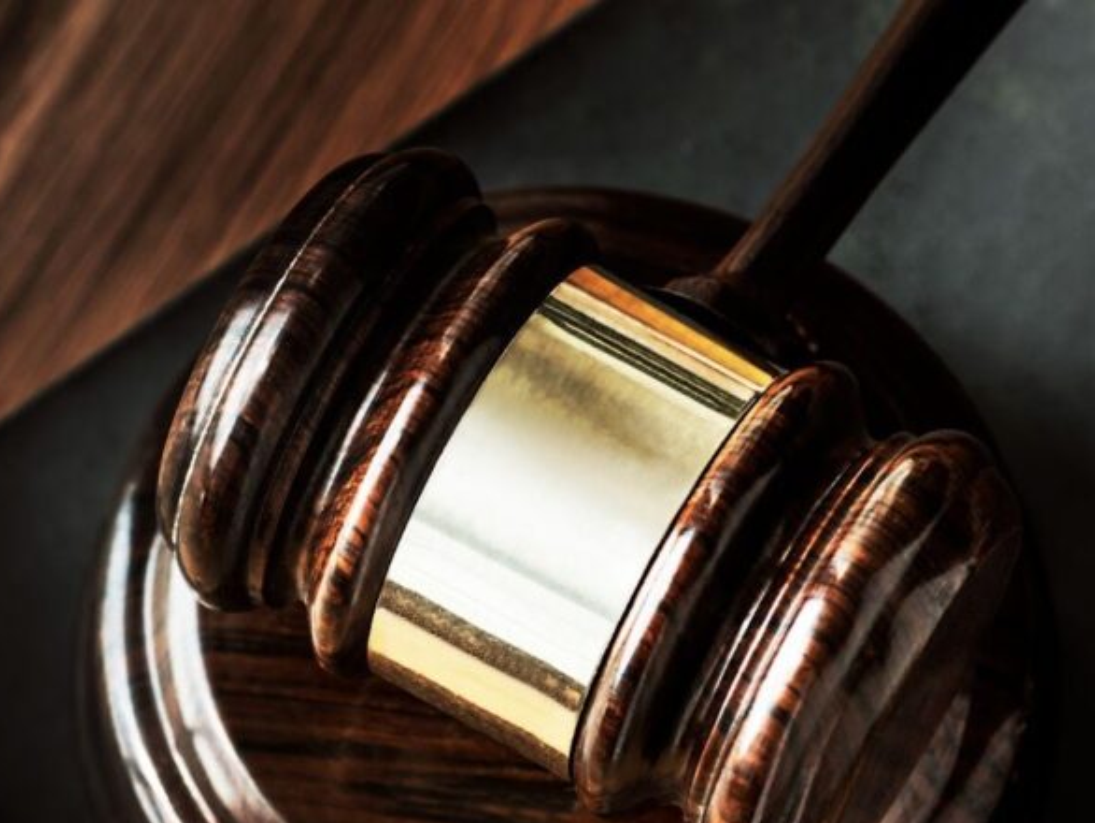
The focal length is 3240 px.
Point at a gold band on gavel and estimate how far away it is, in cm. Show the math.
Position in the image: (554, 509)
Opposite edges: (447, 709), (660, 307)
Size in pixels = sqrt((660 - 447)**2 + (709 - 307)**2) = 455 px
Physical size ~ 4.4 cm
Depth = focal length * physical size / size in pixels = 3240 * 4.4 / 455 = 31.3 cm
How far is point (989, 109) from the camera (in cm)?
41.2
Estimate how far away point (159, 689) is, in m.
0.364
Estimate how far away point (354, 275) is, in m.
0.310
